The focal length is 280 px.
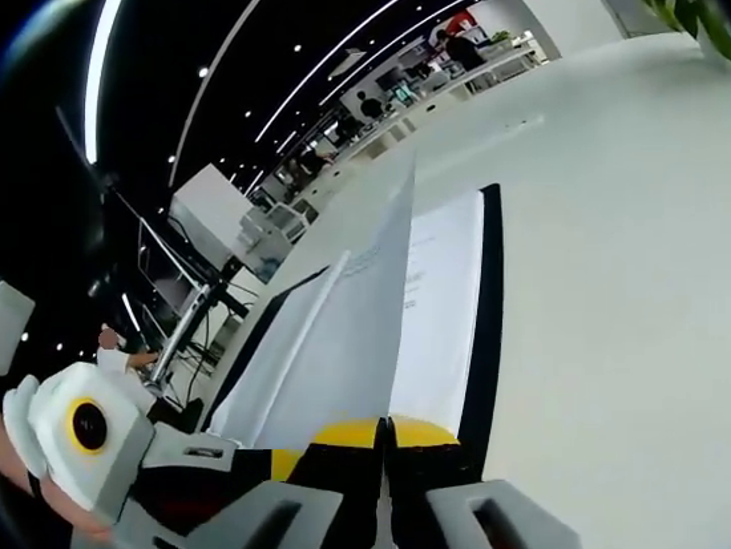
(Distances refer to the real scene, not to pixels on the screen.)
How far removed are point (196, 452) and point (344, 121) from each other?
575.6 cm

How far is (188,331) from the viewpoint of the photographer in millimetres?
559

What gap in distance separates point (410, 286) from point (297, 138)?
5838 millimetres

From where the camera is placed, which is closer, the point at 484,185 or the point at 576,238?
the point at 576,238

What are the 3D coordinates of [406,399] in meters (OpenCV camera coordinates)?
(0.021, 0.065, 0.136)

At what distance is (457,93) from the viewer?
6.238ft

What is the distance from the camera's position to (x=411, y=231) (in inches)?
11.23

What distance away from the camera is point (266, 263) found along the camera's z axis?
4082 millimetres

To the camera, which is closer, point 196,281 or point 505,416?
point 505,416

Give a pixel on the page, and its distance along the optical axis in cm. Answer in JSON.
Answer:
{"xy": [375, 305], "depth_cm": 22.8}

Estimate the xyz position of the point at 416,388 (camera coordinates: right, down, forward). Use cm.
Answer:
(2.7, 6.0, 13.7)

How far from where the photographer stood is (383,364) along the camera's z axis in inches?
6.65

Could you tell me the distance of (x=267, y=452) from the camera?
116 millimetres

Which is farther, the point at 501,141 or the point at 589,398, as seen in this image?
the point at 501,141

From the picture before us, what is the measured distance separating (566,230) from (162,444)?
274mm

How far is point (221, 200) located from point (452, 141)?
4.601 m

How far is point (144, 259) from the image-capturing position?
64.0cm

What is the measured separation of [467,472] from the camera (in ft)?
0.201
